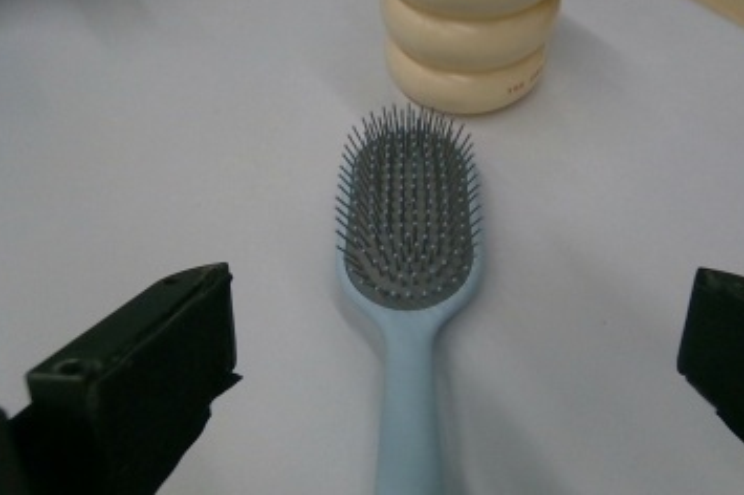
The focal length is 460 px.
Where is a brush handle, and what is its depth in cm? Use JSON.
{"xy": [409, 456], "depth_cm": 17.4}
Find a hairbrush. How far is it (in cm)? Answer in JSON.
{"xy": [409, 208], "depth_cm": 22.0}
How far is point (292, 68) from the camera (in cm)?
31.2
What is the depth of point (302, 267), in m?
0.236
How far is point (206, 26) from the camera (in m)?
0.340
